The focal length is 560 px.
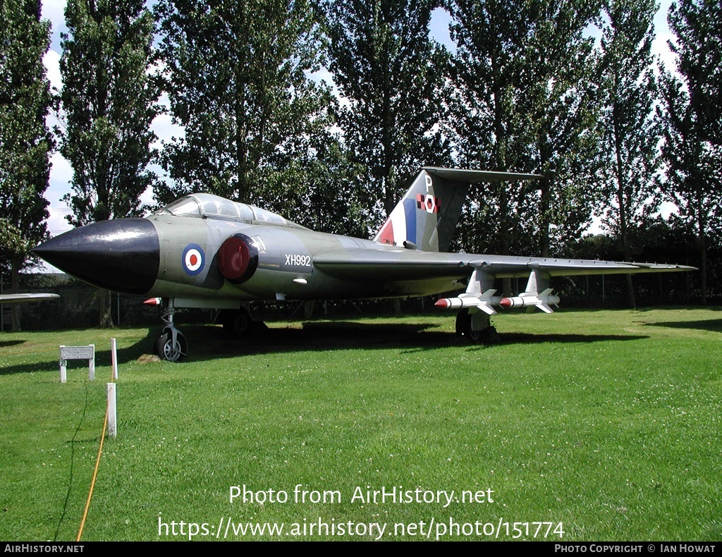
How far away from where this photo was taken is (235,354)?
12953mm

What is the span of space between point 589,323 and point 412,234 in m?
6.52

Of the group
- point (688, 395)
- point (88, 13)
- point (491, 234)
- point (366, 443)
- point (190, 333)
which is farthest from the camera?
point (491, 234)

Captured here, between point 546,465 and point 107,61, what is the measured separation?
78.0ft

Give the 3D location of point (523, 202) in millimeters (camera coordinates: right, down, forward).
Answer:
(7946, -3706, 27516)

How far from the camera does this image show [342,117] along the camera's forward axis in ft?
92.6

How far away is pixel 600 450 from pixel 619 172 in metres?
26.8

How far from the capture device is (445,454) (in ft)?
16.9

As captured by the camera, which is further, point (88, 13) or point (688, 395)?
point (88, 13)

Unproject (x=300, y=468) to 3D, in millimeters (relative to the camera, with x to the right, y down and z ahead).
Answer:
(-526, 1638, 4852)

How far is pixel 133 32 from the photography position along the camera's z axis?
76.1 ft

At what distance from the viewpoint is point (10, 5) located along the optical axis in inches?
830

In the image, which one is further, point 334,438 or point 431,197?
point 431,197

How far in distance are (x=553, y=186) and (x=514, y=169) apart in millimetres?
2005

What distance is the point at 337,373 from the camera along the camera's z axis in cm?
959

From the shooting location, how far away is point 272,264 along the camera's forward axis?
12594mm

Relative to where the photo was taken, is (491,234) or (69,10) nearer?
(69,10)

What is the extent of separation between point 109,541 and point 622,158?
99.2 feet

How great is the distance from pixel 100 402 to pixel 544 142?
2428cm

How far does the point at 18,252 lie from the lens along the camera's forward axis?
2164 cm

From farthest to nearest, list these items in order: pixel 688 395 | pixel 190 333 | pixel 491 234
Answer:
pixel 491 234
pixel 190 333
pixel 688 395

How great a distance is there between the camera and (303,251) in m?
13.6

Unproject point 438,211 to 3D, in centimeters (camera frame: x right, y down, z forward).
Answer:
(260, -222, 1878)
